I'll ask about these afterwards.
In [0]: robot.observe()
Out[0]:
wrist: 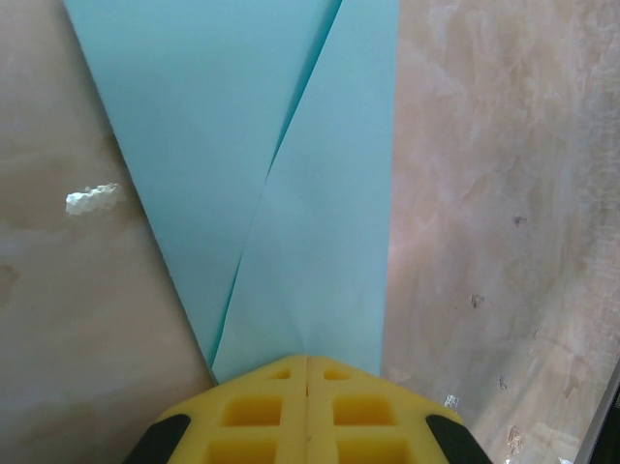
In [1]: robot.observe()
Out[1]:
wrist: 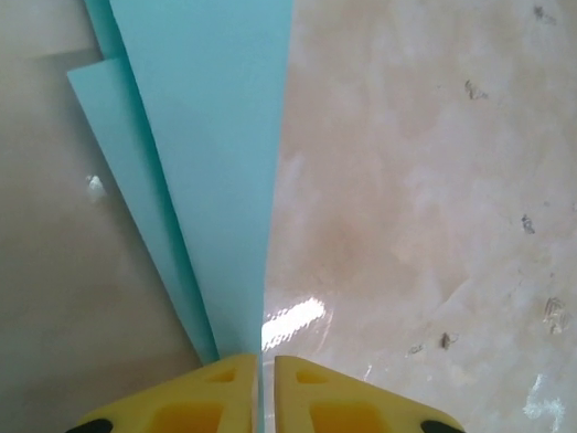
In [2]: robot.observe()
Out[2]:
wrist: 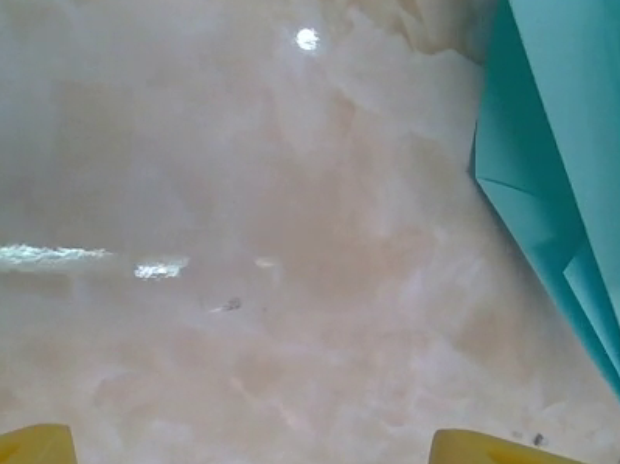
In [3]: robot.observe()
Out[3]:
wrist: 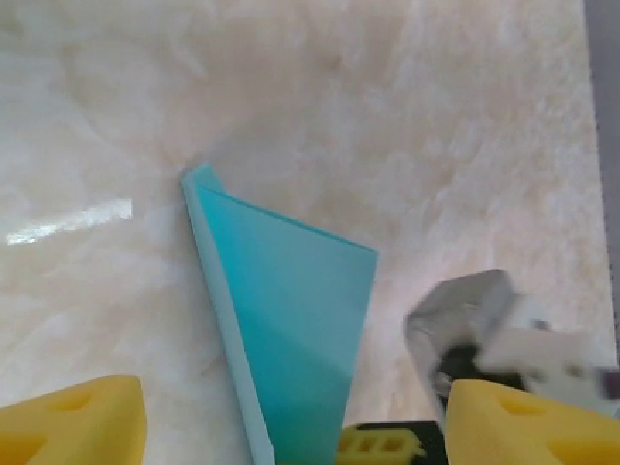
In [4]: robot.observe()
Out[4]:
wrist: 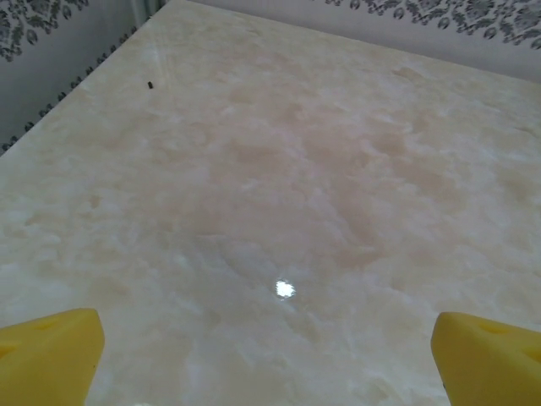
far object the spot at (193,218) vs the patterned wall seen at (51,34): The patterned wall seen at (51,34)
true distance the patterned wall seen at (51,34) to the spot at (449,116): 47.4 cm
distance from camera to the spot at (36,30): 36.1 cm
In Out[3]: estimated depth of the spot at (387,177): 30.7 cm
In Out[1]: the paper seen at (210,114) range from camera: 8.6 cm
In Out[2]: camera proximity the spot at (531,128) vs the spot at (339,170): The spot at (339,170)
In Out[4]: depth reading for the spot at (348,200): 31.0 cm
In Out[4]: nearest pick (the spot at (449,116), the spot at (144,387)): The spot at (144,387)
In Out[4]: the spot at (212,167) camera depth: 32.1 cm
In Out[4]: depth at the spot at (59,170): 30.6 cm
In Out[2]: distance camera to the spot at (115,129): 15.5 cm
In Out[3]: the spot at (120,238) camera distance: 19.5 cm
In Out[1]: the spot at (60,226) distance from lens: 8.0 cm
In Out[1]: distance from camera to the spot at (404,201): 13.0 cm
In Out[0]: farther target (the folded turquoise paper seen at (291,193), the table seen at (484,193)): The table
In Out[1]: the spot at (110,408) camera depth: 6.6 cm
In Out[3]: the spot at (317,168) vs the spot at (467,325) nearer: The spot at (467,325)
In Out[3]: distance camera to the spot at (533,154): 44.5 cm
